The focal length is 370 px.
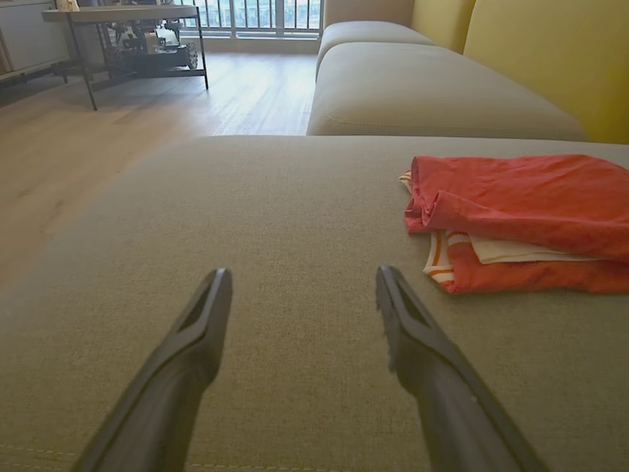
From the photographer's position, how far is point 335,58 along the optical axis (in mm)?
1272

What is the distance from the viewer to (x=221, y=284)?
92 millimetres

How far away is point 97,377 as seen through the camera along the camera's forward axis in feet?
0.690

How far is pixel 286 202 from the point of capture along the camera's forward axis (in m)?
0.354

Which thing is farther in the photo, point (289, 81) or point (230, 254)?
point (289, 81)

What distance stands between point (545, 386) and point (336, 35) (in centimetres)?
205.4

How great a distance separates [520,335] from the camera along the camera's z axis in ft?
0.778

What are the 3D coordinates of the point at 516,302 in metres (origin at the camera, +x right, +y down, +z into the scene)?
(0.139, 0.046, 0.255)

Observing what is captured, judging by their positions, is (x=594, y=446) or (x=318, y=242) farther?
(x=318, y=242)

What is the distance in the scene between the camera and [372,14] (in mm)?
2654

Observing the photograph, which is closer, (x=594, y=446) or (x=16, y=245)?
(x=594, y=446)

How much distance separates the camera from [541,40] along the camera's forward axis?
1.000 m

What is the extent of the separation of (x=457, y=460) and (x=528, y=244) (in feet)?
0.814

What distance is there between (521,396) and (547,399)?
1.5 centimetres

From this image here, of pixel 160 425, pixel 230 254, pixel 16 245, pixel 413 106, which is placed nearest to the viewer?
pixel 160 425

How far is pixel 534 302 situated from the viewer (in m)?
0.256

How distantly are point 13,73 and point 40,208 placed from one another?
1489 millimetres

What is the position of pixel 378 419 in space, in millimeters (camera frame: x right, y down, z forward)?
(36, 102, 202)

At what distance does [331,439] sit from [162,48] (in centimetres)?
316.6

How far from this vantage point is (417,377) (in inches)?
3.12

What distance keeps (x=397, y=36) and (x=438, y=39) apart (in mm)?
257

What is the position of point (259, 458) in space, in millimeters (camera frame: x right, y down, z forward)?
(-29, 117, 187)

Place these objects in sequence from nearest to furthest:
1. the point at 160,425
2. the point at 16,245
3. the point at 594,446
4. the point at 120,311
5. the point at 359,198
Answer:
1. the point at 160,425
2. the point at 594,446
3. the point at 120,311
4. the point at 359,198
5. the point at 16,245
